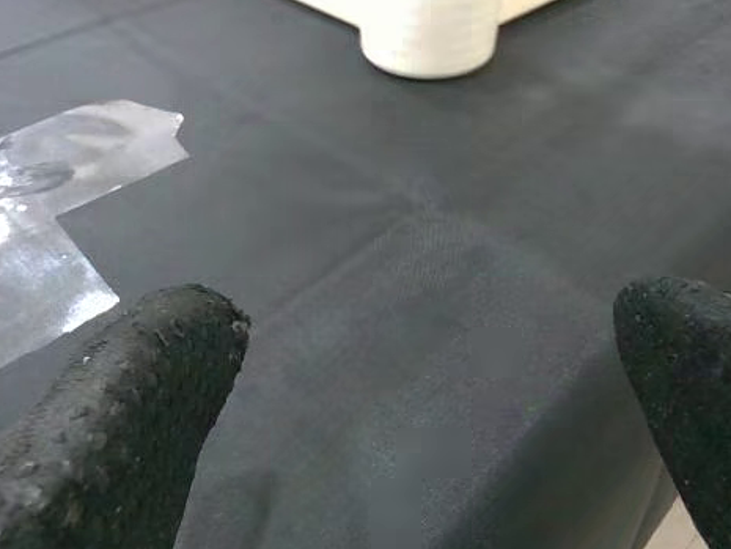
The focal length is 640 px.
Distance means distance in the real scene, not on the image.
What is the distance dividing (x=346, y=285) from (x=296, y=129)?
0.267 feet

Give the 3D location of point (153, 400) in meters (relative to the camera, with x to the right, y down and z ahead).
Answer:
(-0.024, 0.014, 0.071)

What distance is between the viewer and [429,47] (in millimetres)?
245

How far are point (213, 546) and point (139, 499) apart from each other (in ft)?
0.226

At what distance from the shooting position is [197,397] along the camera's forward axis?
84mm

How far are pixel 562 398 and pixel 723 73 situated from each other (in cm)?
18.3

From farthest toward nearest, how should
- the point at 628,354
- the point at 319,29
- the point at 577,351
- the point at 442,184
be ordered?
1. the point at 319,29
2. the point at 442,184
3. the point at 577,351
4. the point at 628,354

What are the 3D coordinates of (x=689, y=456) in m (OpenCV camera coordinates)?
(0.042, 0.024, 0.082)

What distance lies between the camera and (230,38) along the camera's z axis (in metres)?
0.288

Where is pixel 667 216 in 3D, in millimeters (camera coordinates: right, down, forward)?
(95, -18, 197)

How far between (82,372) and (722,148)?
226mm

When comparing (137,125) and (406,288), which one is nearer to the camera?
(406,288)

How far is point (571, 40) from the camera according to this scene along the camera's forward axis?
27.8 centimetres

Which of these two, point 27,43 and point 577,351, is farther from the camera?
point 27,43

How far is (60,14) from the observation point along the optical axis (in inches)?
12.46

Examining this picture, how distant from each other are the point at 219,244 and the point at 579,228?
0.110m

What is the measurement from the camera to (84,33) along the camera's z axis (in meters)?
0.299

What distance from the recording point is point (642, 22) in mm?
290

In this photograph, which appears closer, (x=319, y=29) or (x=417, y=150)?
(x=417, y=150)

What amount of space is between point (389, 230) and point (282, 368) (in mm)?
58

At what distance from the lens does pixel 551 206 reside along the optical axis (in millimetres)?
201

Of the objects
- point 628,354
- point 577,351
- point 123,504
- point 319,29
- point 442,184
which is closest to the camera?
point 123,504

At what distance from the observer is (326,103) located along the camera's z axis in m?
0.247
